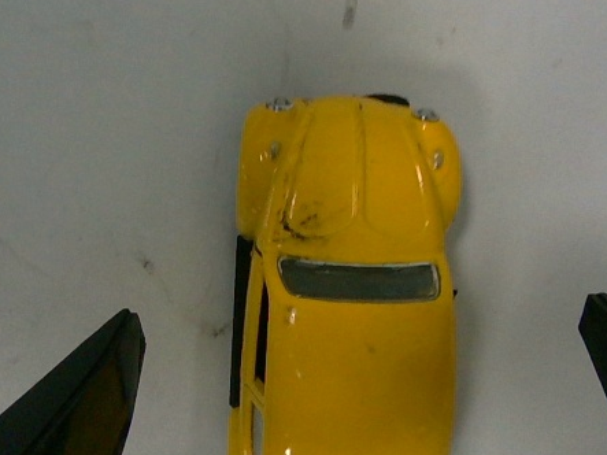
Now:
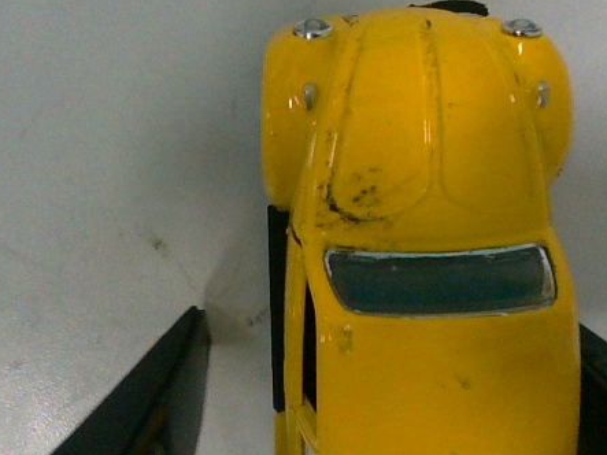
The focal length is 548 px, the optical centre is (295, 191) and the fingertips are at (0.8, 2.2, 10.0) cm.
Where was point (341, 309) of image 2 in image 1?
[288, 295]
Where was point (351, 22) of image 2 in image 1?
[307, 102]
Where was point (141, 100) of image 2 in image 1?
[145, 152]
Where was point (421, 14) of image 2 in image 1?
[357, 100]
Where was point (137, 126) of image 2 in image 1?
[140, 171]
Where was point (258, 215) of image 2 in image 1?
[228, 245]
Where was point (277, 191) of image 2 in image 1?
[245, 222]
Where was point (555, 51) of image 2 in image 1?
[448, 132]
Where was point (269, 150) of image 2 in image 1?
[242, 191]
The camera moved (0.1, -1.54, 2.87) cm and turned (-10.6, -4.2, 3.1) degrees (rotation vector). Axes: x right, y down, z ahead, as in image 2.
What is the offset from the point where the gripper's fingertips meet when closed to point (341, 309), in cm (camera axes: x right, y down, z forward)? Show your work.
Same point in image 1: (288, 295)
Lens distortion: small
Without the rotation = (288, 295) rotated by (10.6, 4.2, -3.1) degrees = (331, 192)
Parallax in y = 192 − 309 = -117 px
Pixels from centre = 192 − 191 = 1 px
Depth = (focal length × move down − pixels from centre × move ahead) ÷ parallax = (548 × (-1.54) − 1 × 2.87) ÷ (-117) = (-843.92 − 2.87) ÷ (-117) = -846.79 ÷ (-117) = 7.2 cm
Right of the camera = (x − centre x) × depth ÷ focal length = (341 − 295) × 7.2 ÷ 548 = 0.6 cm
Down from the camera = (y − centre y) × depth ÷ focal length = (309 − 191) × 7.2 ÷ 548 = 1.6 cm
From the fingertips = (right, down, depth) − fingertips = (0.6, 1.6, 7.2) − (0.8, 2.2, 10.0) = (-0.2, -0.6, -2.8) cm
If I closed now, would that point be between the fingertips? no
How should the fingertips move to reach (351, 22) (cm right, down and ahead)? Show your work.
Same point in image 1: (307, 102)
Lens distortion: small
Without the rotation = (307, 102) rotated by (10.6, 4.2, -3.1) degrees = (341, -9)
Parallax in y = -9 − 22 = -31 px
Pixels from centre = -9 − 191 = -200 px
Depth = (focal length × move down − pixels from centre × move ahead) ÷ parallax = (548 × (-1.54) − (-200) × 2.87) ÷ (-31) = (-843.92 − (-574)) ÷ (-31) = -269.92 ÷ (-31) = 8.7 cm
Right of the camera = (x − centre x) × depth ÷ focal length = (351 − 295) × 8.7 ÷ 548 = 0.9 cm
Down from the camera = (y − centre y) × depth ÷ focal length = (22 − 191) × 8.7 ÷ 548 = -2.7 cm
From the fingertips = (right, down, depth) − fingertips = (0.9, -2.7, 8.7) − (0.8, 2.2, 10.0) = (0.1, -4.9, -1.3) cm
If I closed now, would that point be between the fingertips? no
